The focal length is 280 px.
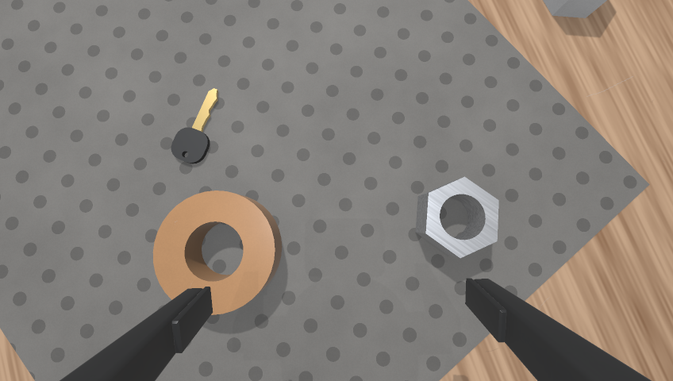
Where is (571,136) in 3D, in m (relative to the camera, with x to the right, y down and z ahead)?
(0.149, -0.035, 0.176)

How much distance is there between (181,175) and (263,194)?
0.176 ft

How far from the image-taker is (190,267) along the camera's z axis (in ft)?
0.493

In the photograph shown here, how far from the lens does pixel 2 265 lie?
16.8 centimetres

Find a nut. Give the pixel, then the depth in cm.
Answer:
(477, 216), 15.9 cm

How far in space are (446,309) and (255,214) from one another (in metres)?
0.125

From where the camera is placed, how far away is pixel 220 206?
153 millimetres

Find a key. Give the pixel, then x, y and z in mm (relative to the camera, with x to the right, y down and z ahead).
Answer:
[195,134], at (-89, -35, 174)

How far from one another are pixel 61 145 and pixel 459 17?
0.274 meters

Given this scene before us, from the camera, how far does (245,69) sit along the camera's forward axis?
182 millimetres

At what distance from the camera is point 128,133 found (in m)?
0.177

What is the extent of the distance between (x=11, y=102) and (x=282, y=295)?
0.712ft

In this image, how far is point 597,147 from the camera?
0.574ft

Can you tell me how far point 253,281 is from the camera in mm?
148

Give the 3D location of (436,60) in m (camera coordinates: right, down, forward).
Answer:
(0.066, -0.086, 0.182)

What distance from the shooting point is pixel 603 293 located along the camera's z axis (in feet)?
0.543
